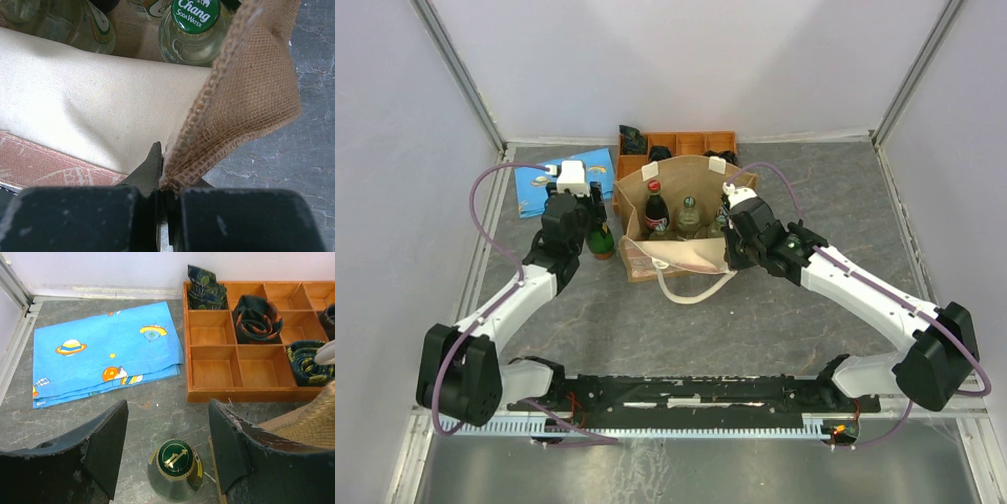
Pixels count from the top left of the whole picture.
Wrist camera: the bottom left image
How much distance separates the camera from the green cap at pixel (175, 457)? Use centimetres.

Around 14.2 centimetres.

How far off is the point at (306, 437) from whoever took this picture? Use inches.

Looks like 4.6 inches.

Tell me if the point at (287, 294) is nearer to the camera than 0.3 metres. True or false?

false

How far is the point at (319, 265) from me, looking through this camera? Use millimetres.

Maybe 419 millimetres.

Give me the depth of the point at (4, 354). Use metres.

Close to 0.422 metres.

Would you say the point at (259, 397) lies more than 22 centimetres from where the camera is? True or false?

true

